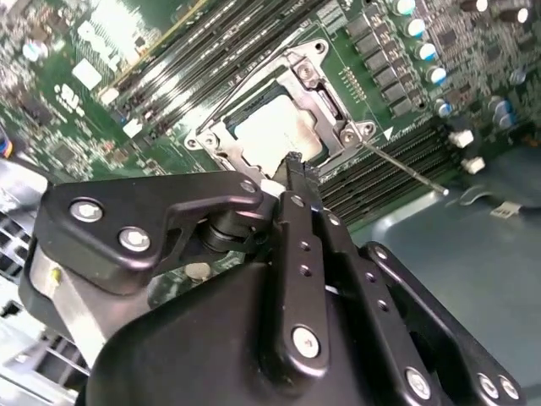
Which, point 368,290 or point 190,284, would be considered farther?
point 190,284

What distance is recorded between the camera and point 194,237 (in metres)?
0.108

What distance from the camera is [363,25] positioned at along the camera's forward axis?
0.553ft

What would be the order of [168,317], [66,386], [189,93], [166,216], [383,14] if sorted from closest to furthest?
1. [168,317]
2. [166,216]
3. [383,14]
4. [189,93]
5. [66,386]

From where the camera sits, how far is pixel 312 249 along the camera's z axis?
0.302ft

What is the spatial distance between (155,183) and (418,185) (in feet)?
0.604

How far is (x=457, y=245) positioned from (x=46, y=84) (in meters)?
0.255

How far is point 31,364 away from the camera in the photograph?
0.714 ft

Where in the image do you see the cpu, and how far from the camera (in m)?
(272, 134), 0.199 m

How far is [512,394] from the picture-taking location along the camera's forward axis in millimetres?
79

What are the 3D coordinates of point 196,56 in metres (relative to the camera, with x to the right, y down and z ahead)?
(-0.039, -0.079, 0.181)

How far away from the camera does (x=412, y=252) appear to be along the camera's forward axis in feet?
0.666

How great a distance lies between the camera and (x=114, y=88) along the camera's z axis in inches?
7.03

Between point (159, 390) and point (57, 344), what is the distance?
0.241m

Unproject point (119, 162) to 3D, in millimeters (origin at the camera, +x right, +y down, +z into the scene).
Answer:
(-98, -25, 219)

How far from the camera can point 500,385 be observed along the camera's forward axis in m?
0.080

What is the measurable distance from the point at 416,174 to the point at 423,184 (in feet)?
0.034

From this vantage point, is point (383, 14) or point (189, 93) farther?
point (189, 93)

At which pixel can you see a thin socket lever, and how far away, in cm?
(404, 167), 21.4 cm
